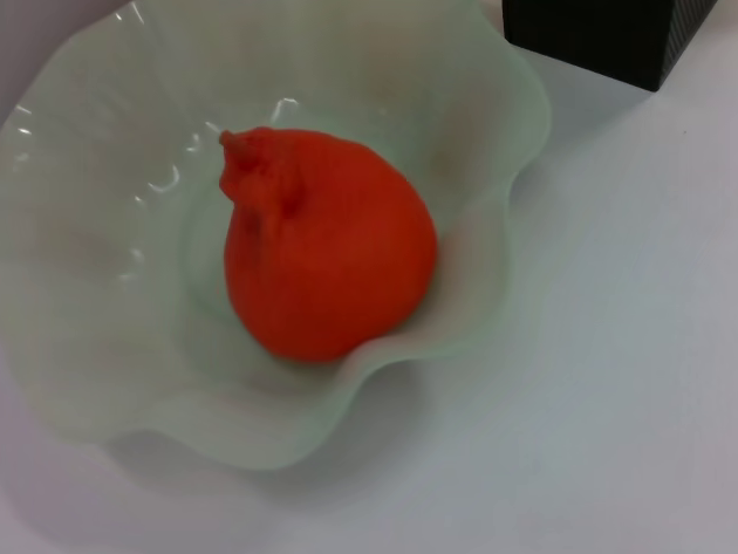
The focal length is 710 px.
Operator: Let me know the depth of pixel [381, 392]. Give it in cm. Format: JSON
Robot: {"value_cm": 26.2}
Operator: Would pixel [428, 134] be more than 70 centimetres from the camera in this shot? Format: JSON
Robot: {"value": false}
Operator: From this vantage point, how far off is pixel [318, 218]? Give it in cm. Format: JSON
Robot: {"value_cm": 22.9}
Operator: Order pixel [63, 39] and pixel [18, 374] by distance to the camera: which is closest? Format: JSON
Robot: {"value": "pixel [18, 374]"}
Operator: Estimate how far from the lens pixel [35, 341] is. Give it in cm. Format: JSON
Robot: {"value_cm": 24.8}
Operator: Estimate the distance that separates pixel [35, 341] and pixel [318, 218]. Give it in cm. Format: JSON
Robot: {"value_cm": 10.9}
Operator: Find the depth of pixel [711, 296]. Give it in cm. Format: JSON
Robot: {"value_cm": 25.0}
